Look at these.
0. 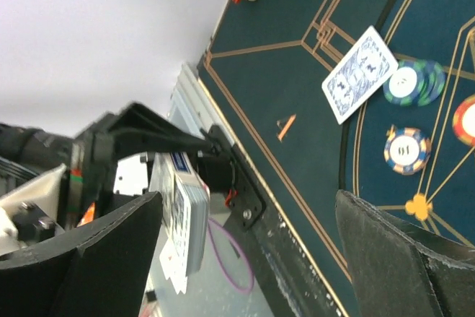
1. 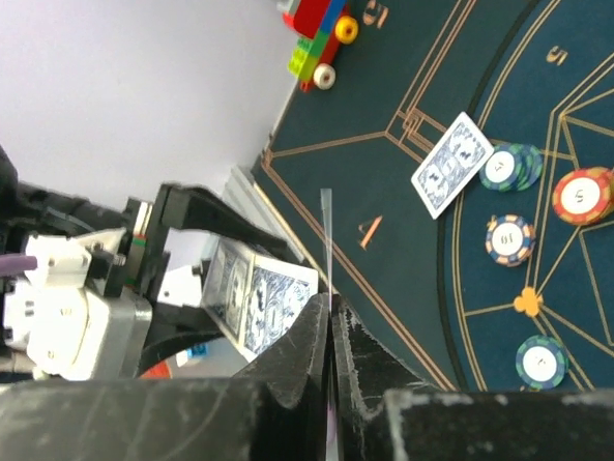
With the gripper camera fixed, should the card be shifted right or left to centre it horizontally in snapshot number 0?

left

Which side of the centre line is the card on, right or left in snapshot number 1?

right

